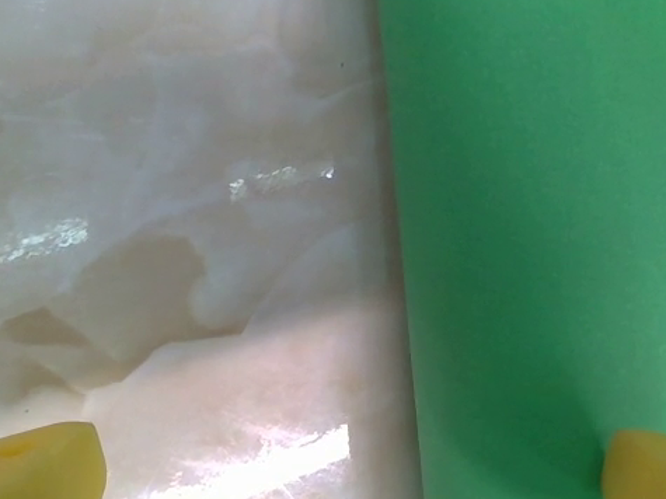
The distance between the camera and point (543, 62) comes out to ten centimetres.
Point (314, 14) has a depth from the camera of twelve centimetres.
Checking point (77, 460) against point (328, 408), the one with less depth is point (77, 460).
The z-distance from the camera to point (313, 25) is twelve centimetres.
